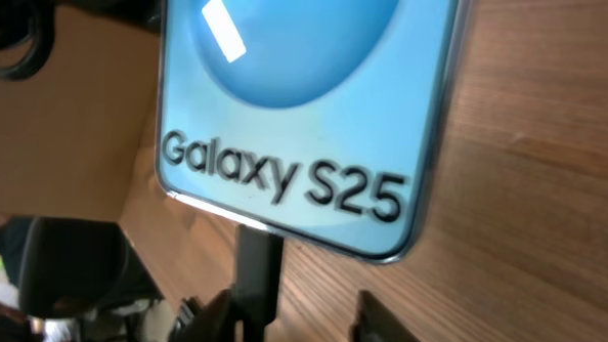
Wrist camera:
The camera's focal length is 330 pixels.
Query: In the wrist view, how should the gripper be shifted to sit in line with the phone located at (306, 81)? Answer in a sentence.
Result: Go 2 millimeters right and 62 millimeters up.
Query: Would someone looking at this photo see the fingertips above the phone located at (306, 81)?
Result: No.
